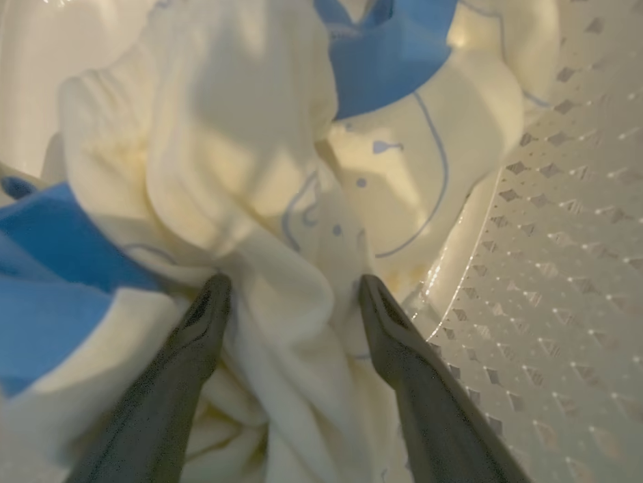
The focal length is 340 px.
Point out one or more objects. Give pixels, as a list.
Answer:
- clothes (230, 133)

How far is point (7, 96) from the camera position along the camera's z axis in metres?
0.144

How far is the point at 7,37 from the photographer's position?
0.446 feet

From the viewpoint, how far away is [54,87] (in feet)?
0.479

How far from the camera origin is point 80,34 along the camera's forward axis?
141 mm

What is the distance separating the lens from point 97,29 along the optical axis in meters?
0.140

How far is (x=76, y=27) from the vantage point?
0.140 meters

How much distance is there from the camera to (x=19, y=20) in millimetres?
135
